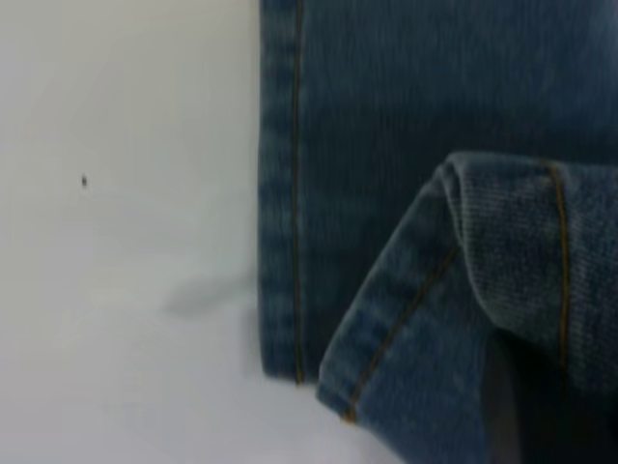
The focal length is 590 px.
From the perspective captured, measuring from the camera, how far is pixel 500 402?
4.48 inches

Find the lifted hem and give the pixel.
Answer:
(424, 319)

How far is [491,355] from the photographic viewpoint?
124 mm

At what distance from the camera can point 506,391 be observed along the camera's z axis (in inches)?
4.29

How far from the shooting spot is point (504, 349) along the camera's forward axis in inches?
4.62

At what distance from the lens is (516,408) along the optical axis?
0.099 meters
